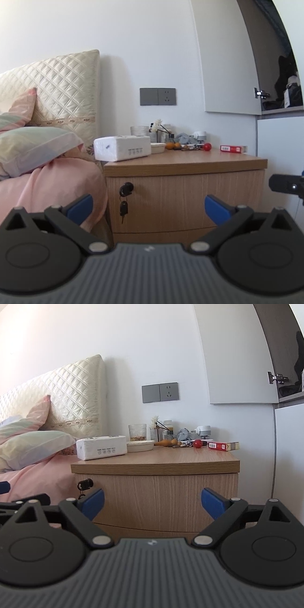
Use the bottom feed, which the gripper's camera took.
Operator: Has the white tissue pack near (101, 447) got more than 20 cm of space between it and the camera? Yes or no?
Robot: Yes.
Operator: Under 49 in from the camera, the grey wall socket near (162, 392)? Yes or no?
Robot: Yes.
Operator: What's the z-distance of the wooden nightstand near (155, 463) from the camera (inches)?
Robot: 14.4
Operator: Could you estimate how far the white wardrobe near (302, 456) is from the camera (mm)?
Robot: 464
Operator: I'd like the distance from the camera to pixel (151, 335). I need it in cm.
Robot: 74.3
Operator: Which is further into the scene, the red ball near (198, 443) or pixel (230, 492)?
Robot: red ball near (198, 443)
